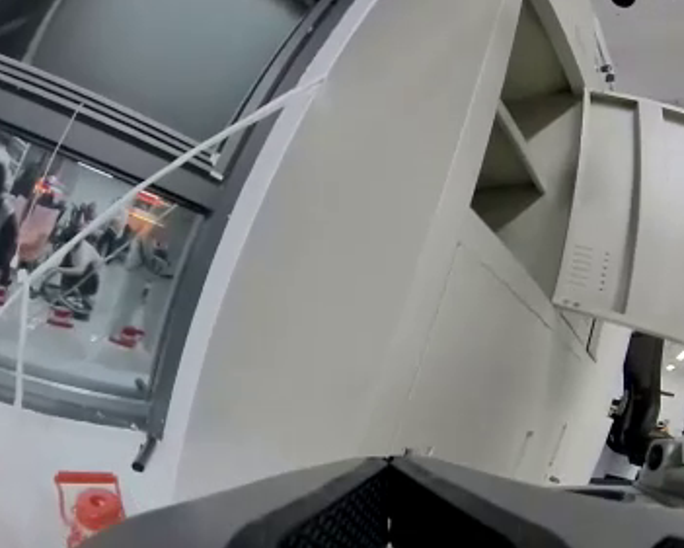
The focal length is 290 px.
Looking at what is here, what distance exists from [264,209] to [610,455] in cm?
230.7

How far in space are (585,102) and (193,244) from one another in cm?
92.7

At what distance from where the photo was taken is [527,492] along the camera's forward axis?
0.194ft

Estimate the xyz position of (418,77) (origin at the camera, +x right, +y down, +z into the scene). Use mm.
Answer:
(70, -200, 263)

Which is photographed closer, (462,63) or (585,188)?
(462,63)

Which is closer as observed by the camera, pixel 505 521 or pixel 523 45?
pixel 505 521

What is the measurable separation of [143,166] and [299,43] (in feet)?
1.913

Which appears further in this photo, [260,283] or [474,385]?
[260,283]

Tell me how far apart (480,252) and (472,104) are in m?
0.110

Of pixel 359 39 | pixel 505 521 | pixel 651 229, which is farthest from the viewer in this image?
pixel 359 39

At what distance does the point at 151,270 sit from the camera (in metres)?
0.797

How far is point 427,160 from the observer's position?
199 millimetres

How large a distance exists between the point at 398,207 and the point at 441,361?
0.372 feet

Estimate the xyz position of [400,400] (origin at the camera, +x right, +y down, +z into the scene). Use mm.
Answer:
(35, 79, 171)

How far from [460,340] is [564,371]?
377 millimetres

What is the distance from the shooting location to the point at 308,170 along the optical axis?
15.30 inches

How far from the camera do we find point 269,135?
0.777 meters

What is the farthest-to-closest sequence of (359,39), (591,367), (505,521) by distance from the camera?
(591,367), (359,39), (505,521)

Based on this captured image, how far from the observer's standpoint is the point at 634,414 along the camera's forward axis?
3.273 feet

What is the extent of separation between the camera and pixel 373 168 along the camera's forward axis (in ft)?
0.838

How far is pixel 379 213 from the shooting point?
0.222 metres

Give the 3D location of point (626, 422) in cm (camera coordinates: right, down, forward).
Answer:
(150.4, 77.4, 101.4)

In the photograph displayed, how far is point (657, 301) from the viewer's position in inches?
9.86
